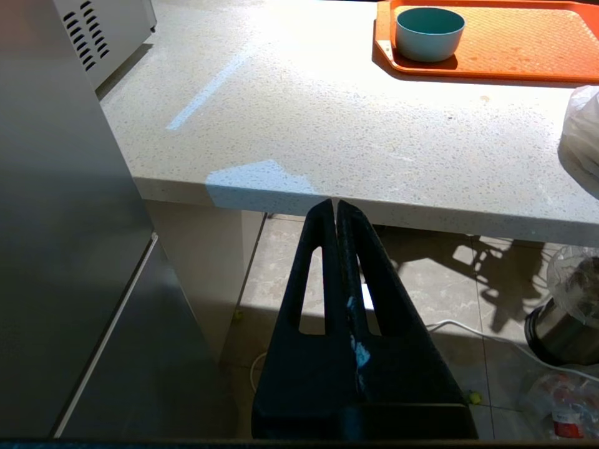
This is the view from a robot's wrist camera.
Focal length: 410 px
Prompt: If I'm looking through this camera, how far away is the surface at 50,127, in cm? Return JSON.
Response: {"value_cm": 30}

Prompt: How much distance separates the camera from the surface at 540,189, in cm? Return JSON.
Response: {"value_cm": 41}

Prompt: Compare the surface at 437,166 with the surface at 560,386: which one is closer to the camera? Return JSON.
Response: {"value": "surface at 437,166"}

Prompt: What depth would a depth sensor at the camera report for the surface at 194,197, in cm? Return JSON.
Response: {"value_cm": 45}

Prompt: Depth comparison between the surface at 1,29 and the surface at 169,85: which is farther? Return JSON.
Response: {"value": "surface at 169,85"}

